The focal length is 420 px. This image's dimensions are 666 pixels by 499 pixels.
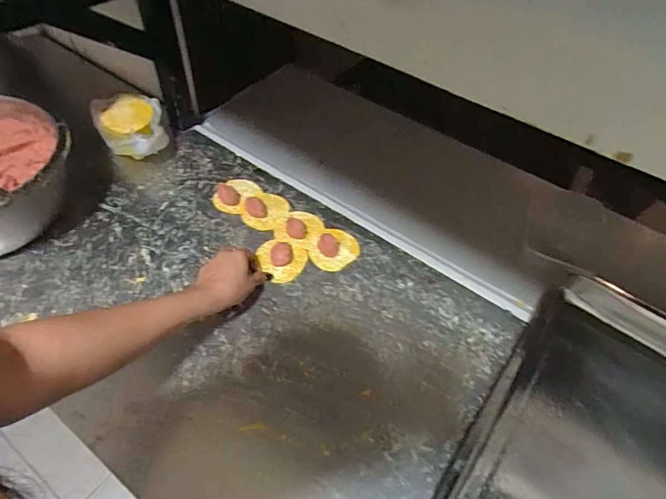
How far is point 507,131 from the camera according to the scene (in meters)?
0.722

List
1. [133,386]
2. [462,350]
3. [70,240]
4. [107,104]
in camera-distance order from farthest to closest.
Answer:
[107,104] > [70,240] > [462,350] > [133,386]

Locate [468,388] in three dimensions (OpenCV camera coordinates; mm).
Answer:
(178, 183, 555)

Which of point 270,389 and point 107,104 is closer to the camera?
point 270,389

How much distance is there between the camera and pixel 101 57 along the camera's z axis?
91.7 centimetres

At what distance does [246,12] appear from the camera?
70.7 centimetres

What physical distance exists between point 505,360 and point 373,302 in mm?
198

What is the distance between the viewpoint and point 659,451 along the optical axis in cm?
61.2

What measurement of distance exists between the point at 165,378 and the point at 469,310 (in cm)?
43.4

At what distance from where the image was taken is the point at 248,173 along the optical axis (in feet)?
2.551

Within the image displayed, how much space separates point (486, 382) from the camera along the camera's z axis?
0.562 metres

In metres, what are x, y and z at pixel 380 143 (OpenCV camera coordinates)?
(0.089, -0.198, 0.789)

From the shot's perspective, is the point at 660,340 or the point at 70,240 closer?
the point at 660,340

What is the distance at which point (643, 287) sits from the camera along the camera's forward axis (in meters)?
0.782

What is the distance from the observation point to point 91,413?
1.668ft

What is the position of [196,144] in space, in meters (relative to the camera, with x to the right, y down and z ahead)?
(-0.267, -0.205, 0.824)

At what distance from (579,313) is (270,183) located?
545mm

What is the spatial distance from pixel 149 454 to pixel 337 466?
21.6cm

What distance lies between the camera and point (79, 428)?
0.503 m

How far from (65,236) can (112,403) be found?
0.293m

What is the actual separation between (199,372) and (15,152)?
48.0cm

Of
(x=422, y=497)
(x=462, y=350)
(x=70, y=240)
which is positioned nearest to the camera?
(x=422, y=497)

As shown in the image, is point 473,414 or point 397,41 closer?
point 473,414
